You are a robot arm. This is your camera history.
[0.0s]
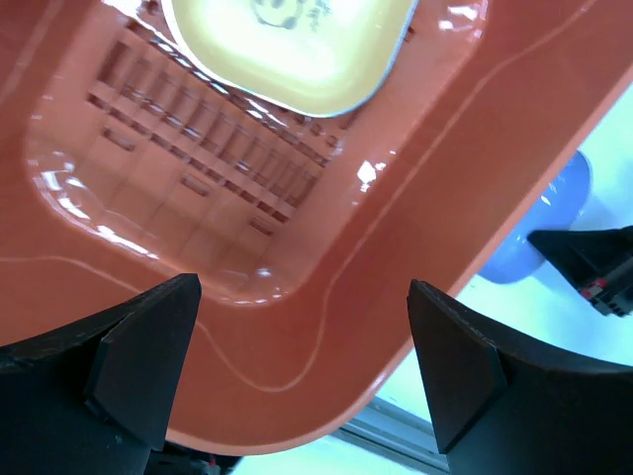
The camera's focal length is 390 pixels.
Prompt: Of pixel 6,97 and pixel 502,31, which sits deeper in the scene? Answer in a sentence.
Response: Looking at pixel 6,97 and pixel 502,31, the one further back is pixel 502,31.

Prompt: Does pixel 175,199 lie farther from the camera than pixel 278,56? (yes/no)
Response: yes

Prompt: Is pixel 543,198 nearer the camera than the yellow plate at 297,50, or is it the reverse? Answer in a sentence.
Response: Looking at pixel 543,198 and the yellow plate at 297,50, what sits nearer the lens is the yellow plate at 297,50.

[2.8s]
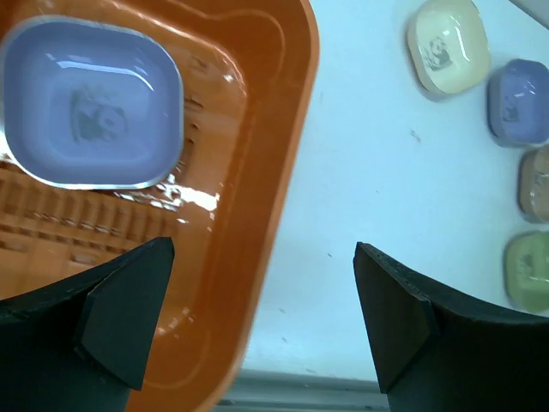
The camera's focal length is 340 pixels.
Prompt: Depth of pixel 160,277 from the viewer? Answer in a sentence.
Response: Pixel 160,277 lies at roughly 13.6cm from the camera.

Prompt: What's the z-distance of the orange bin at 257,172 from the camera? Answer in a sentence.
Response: In this image, the depth of the orange bin at 257,172 is roughly 32.0cm.

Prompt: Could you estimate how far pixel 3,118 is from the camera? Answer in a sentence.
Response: The scene depth at pixel 3,118 is 26.0cm.

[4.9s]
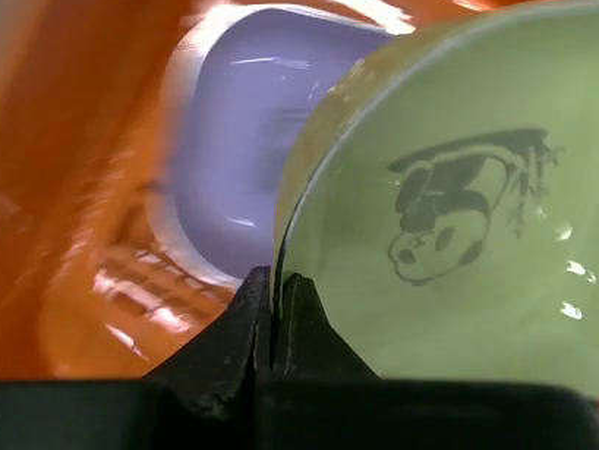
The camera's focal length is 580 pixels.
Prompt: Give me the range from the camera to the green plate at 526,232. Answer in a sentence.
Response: Measured from the camera, the green plate at 526,232 is 19.3cm away.

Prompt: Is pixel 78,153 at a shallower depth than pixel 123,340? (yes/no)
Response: yes

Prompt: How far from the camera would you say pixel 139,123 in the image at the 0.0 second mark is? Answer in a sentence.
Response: Looking through the camera, pixel 139,123 in the image at the 0.0 second mark is about 28.5cm away.

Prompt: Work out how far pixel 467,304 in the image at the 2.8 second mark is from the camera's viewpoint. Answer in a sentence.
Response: Pixel 467,304 in the image at the 2.8 second mark is at a depth of 7.8cm.

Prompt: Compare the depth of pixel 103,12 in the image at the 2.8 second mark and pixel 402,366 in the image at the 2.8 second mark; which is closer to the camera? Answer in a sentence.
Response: Measured from the camera, the closer of pixel 103,12 in the image at the 2.8 second mark and pixel 402,366 in the image at the 2.8 second mark is pixel 402,366 in the image at the 2.8 second mark.

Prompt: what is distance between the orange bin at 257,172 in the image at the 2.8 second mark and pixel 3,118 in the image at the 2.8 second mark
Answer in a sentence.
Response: From the orange bin at 257,172 in the image at the 2.8 second mark to pixel 3,118 in the image at the 2.8 second mark it is 20.8cm.

